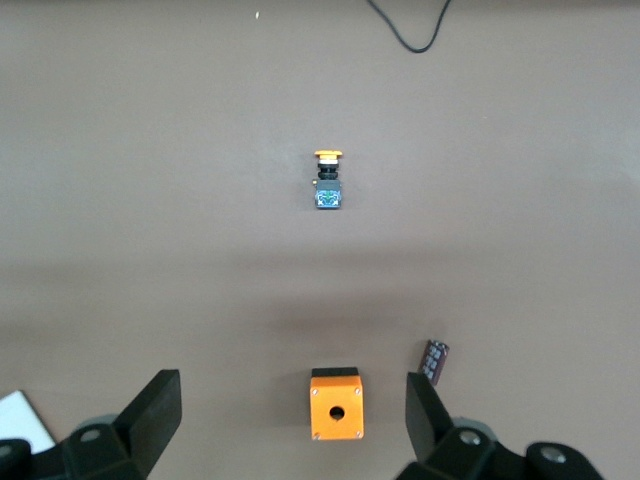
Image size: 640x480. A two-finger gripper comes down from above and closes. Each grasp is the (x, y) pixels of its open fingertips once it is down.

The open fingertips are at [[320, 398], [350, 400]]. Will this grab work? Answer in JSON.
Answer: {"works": false, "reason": "too_narrow"}

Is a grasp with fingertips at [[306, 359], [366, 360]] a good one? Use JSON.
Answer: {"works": false, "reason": "misses"}

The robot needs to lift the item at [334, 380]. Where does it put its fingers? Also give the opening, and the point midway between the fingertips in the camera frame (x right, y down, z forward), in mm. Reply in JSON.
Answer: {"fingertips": [[305, 403], [367, 400]], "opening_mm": 90, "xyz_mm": [20, 235, 566]}

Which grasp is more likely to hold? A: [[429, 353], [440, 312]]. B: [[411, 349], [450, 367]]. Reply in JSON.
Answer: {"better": "B", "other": "finger_hits_object"}

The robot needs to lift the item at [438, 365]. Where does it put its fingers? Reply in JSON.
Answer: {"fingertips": [[427, 375], [438, 334]]}

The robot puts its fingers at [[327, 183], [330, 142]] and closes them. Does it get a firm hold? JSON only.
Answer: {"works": false, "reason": "finger_hits_object"}

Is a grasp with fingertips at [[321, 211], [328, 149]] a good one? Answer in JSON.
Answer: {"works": true}

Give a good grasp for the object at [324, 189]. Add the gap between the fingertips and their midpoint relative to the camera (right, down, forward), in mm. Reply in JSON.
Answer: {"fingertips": [[307, 180], [347, 181]], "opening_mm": 57, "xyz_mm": [7, -87, 556]}

